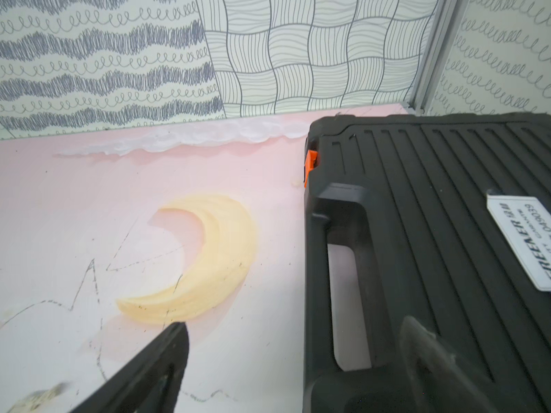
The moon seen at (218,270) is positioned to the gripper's left.
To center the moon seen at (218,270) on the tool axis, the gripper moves 0.076 meters left and 0.073 meters down.
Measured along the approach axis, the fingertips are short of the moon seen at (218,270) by 0.116 meters.
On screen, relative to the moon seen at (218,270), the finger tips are lower.
